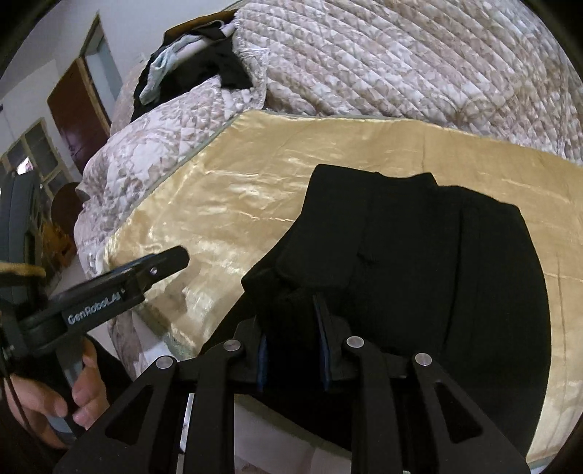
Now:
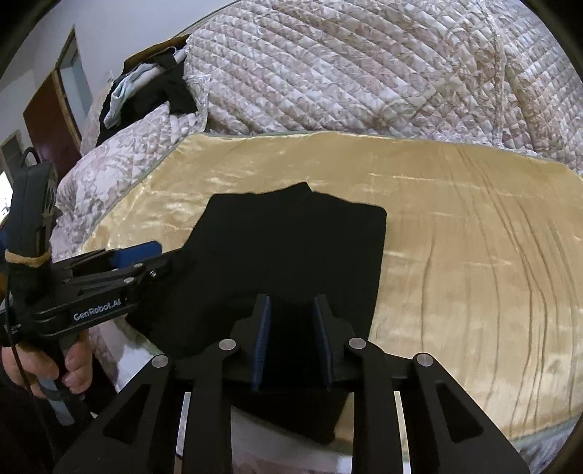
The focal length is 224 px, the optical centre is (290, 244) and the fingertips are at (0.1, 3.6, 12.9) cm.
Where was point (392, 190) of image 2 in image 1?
[508, 193]
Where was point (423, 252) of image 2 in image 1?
[553, 267]
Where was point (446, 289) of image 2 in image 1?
[573, 306]
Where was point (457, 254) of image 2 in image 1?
[572, 270]
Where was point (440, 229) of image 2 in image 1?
[557, 242]
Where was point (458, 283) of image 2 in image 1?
[578, 300]
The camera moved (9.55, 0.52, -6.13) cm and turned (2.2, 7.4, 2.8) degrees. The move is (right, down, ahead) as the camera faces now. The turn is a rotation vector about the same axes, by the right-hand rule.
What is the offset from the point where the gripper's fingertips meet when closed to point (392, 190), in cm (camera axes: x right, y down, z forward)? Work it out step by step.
Same point in image 1: (508, 193)
Lens distortion: too large to triangulate
Estimated depth: about 25.0 cm
Right of the camera: about 12.6 cm
Down from the camera: about -6.5 cm
From the fingertips = (right, down, depth) - fingertips = (12.6, -6.5, 25.0) - (0.1, 3.6, 12.9) = (12.5, -10.1, 12.1) cm
Between the fingers? no
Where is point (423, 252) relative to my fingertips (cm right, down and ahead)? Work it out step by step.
Same point in image 1: (553, 267)
Lens distortion: too large to triangulate
Estimated depth: about 17.3 cm
Right of the camera: about 11.8 cm
Down from the camera: about 0.7 cm
From the fingertips = (right, down, depth) - fingertips = (11.8, 0.7, 17.3) - (0.1, 3.6, 12.9) = (11.7, -2.9, 4.4) cm
Between the fingers? no
